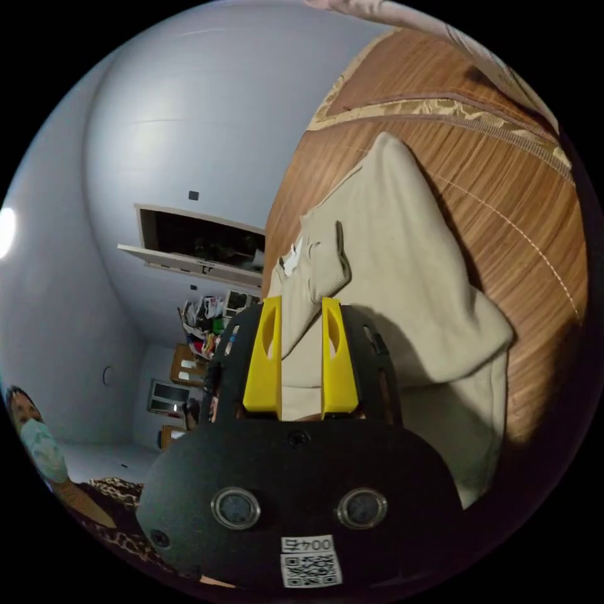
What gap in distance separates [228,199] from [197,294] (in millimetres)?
1745

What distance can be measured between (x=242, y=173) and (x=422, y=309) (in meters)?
1.801

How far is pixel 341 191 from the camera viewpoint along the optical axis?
26.7 centimetres

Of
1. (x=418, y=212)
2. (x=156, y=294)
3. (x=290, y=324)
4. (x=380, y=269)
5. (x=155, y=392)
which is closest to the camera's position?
(x=418, y=212)

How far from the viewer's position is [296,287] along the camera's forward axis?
379 millimetres

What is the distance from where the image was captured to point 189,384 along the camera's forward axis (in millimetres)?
3249

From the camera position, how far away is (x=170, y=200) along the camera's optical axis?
1.393m

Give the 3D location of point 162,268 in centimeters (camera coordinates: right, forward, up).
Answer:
(-211.7, 210.2, 56.4)

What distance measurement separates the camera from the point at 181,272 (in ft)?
7.290

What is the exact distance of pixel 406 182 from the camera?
0.117 meters

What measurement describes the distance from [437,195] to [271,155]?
1.607 meters

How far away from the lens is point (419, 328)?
10.6 centimetres

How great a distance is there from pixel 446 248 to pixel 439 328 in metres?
0.050

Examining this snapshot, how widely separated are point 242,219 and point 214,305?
56.27 inches

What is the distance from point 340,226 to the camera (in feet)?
0.793

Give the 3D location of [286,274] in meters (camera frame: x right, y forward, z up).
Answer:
(-0.047, 0.497, 0.090)

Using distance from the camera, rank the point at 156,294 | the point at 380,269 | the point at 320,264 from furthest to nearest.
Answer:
the point at 156,294 > the point at 320,264 > the point at 380,269

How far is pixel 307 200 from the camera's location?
466 mm

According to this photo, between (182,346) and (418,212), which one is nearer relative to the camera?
(418,212)

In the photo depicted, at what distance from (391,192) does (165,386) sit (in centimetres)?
525.1

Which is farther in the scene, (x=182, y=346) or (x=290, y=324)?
(x=182, y=346)

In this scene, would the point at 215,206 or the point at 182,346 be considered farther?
the point at 182,346

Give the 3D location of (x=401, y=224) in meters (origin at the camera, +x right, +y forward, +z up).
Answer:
(0.086, 0.129, 0.070)
